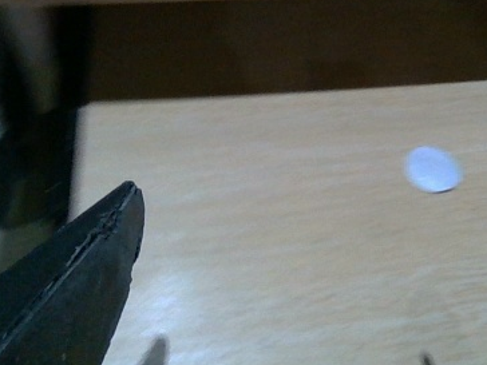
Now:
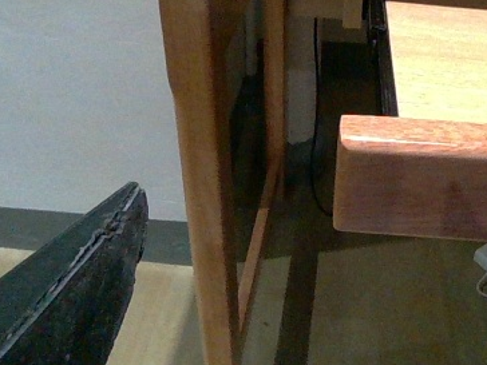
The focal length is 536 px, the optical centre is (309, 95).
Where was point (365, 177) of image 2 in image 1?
out of view
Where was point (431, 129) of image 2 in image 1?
out of view
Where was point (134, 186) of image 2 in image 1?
on the gripper
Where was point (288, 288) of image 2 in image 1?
hidden
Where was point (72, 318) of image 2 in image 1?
on the gripper
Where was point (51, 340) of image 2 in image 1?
on the gripper
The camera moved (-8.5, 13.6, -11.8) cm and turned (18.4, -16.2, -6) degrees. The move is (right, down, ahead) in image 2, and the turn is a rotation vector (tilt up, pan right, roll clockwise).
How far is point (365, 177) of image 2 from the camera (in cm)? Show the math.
Same point in image 1: out of view, so can't triangulate
Depth by eye ≈ 20.4 cm
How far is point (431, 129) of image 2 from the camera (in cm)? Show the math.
Same point in image 1: out of view, so can't triangulate
Depth by eye ≈ 20.4 cm
